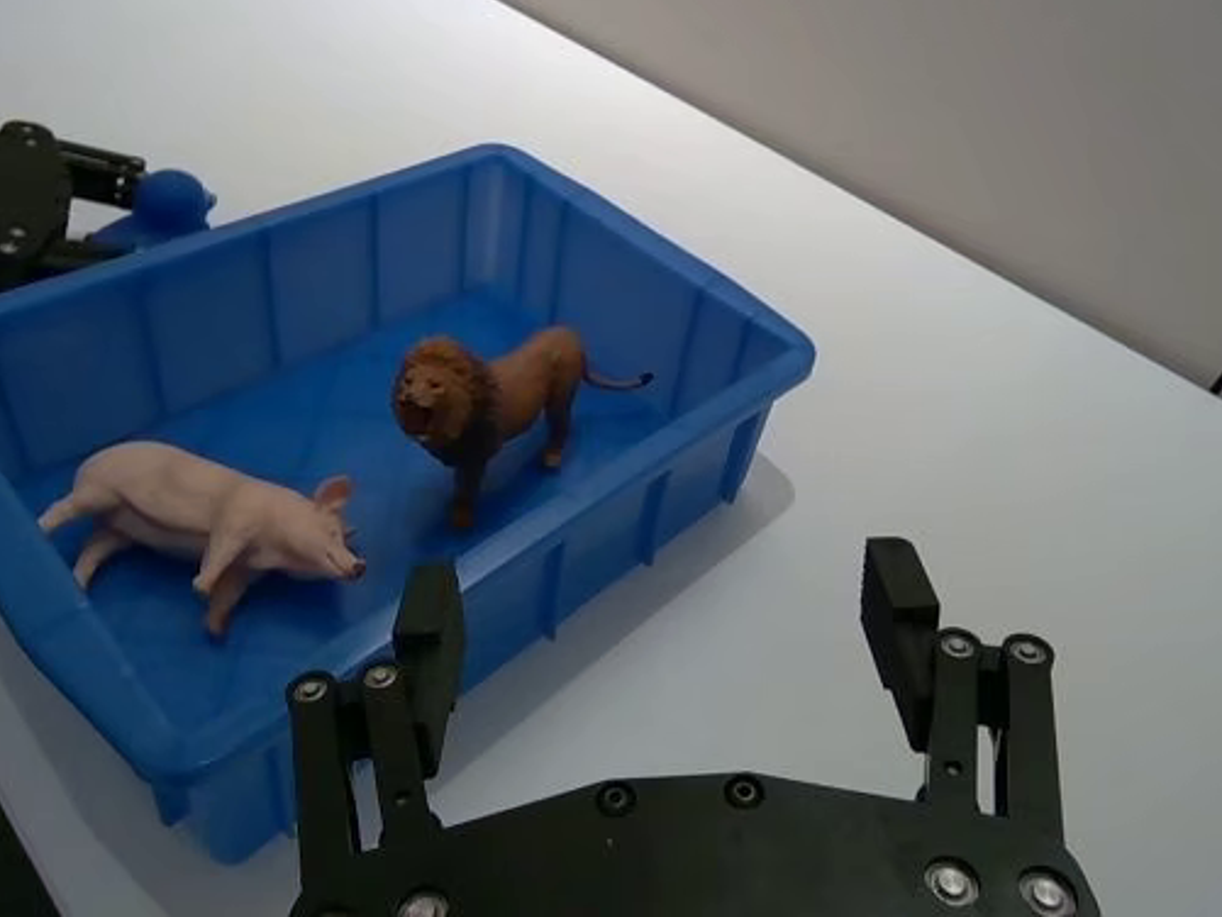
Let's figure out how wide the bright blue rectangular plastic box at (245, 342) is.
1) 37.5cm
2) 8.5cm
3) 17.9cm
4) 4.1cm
3

